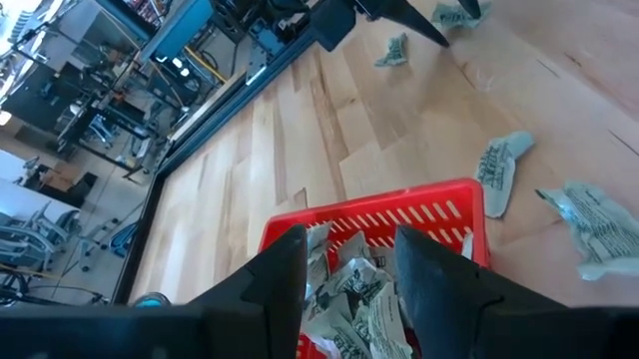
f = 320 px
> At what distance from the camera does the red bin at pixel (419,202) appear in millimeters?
170
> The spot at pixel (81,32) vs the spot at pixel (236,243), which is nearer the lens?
spot at pixel (236,243)
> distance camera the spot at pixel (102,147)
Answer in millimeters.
3746
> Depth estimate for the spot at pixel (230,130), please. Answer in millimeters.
573
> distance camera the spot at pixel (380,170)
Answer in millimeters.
279
